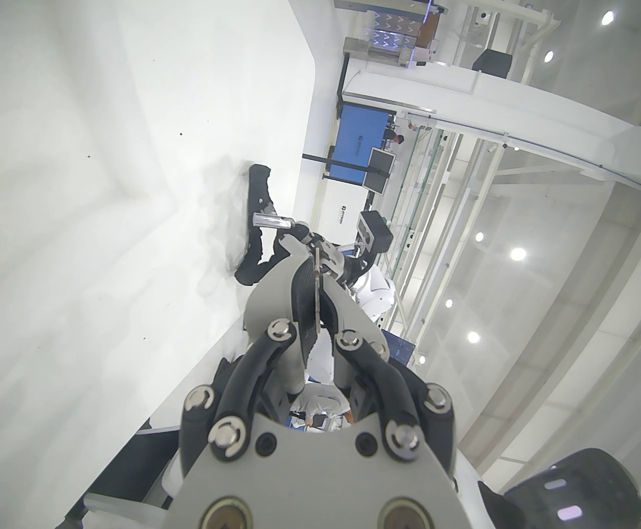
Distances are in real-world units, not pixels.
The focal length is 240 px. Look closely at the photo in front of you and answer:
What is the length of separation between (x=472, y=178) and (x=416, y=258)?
6.062 feet

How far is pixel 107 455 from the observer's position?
0.24 metres

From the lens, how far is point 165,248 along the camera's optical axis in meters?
0.27

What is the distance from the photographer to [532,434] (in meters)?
3.32

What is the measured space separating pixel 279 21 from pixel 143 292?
46.5cm

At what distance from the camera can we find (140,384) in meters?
0.28

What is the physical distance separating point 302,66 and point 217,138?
14.64 inches

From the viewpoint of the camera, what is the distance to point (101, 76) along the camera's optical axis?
0.15 metres

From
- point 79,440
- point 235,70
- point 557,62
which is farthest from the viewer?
point 557,62

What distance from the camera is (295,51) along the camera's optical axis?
0.46m

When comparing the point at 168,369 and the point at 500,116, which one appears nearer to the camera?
the point at 168,369

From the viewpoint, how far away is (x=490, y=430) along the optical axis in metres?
3.83

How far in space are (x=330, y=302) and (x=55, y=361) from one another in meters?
0.23

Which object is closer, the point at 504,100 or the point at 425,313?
the point at 504,100

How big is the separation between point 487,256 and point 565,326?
1.57 meters

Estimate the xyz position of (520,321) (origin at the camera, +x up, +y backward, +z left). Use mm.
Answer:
(-712, -3506, -3118)

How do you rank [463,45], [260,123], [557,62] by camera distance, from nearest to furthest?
[260,123], [557,62], [463,45]

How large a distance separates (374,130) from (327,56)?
3.951 ft

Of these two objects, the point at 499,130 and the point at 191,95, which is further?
the point at 499,130

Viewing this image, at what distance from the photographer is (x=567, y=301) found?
308.3 cm

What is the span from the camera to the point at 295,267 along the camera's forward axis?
0.12m

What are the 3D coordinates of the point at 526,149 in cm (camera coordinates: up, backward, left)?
(169.8, -305.1, -286.1)

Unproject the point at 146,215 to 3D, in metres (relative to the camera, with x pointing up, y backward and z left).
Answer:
(0.058, -0.229, 0.166)
